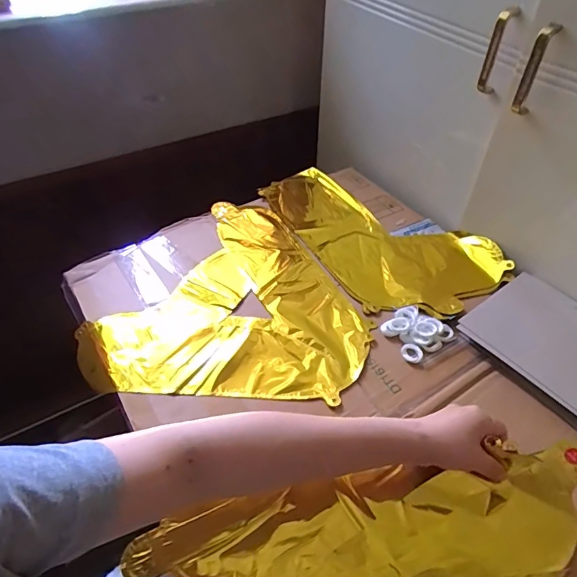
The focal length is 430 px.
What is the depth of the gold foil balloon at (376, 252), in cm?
72.5
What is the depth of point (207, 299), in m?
0.597
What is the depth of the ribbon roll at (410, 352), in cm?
55.0
